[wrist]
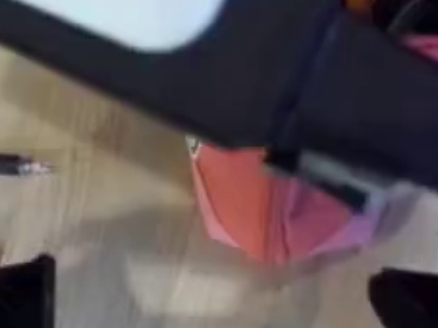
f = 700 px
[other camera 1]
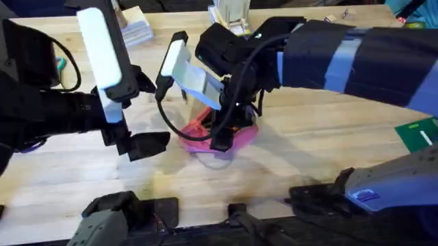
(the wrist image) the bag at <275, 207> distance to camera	30 centimetres.
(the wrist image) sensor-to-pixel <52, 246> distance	35 centimetres.
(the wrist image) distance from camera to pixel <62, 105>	37 centimetres.
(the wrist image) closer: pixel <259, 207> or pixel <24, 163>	Pixel <259, 207>.
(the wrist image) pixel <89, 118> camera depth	37 centimetres.
